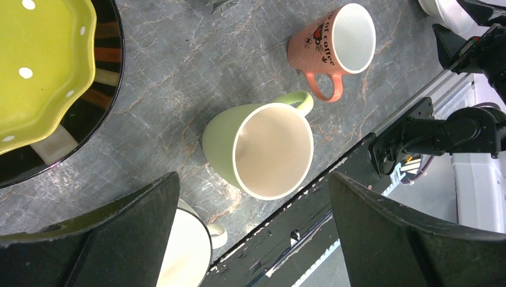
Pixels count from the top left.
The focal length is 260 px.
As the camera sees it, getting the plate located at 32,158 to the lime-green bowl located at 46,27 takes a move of 17 millimeters right, 97 millimeters up and 7 millimeters back.
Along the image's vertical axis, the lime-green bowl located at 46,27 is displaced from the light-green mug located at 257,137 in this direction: up.
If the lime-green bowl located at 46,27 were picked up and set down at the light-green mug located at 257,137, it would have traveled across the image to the right.
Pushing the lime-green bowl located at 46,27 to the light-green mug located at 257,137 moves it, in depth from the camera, farther
